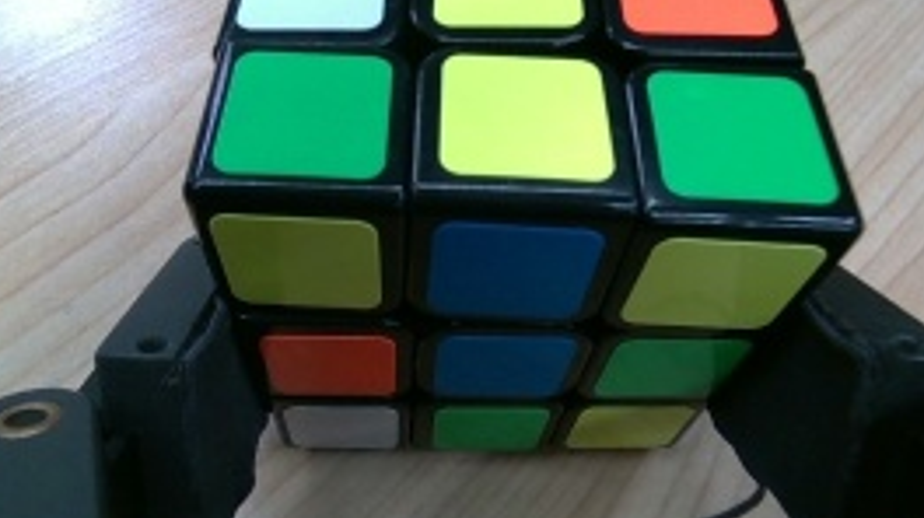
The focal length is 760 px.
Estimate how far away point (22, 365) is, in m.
0.118
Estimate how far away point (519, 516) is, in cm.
10.6
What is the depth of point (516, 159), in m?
0.061
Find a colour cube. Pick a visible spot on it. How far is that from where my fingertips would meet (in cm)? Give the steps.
Where the fingertips would meet: pixel (477, 306), depth ≈ 11.2 cm
Colour cube: pixel (519, 197), depth ≈ 6.0 cm
Forward = object depth - fingertip depth = 6.0 - 11.2 = -5.2 cm
Right of the fingertips ≈ -0.2 cm
Down from the fingertips ≈ -1.2 cm
Distance = √(forward² + right² + down²) = √((-5.2)² + (-0.2)² + (-1.2)²) = 5.3 cm
